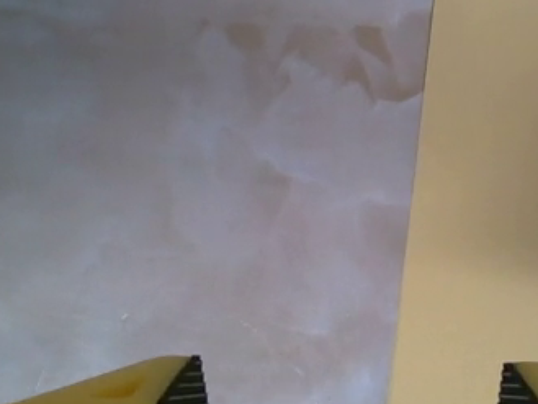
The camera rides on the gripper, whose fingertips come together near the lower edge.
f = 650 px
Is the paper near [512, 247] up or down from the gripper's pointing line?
Down
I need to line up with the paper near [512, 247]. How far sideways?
Right: 5.3 cm
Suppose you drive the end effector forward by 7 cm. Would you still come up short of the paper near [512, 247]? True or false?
True
